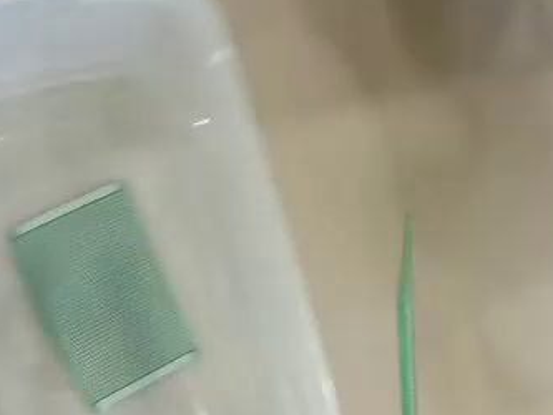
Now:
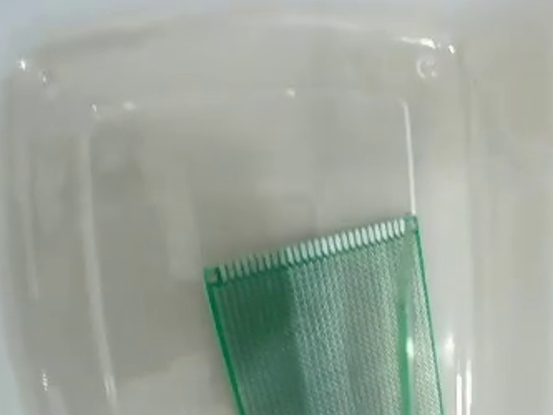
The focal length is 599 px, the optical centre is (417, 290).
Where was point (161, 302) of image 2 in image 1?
out of view
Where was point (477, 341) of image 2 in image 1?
[191, 257]
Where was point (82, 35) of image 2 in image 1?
out of view
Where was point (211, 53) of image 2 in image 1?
out of view
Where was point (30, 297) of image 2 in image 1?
out of view
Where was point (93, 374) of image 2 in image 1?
out of view
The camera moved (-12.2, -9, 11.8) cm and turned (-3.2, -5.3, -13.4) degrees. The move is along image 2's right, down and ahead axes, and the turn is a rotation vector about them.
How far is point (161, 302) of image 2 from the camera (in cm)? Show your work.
In image 1: out of view, so can't triangulate
Depth ≈ 18.0 cm
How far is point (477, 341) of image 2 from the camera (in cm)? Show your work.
In image 1: (191, 257)
Lens distortion: too large to triangulate
Depth ≈ 24.8 cm
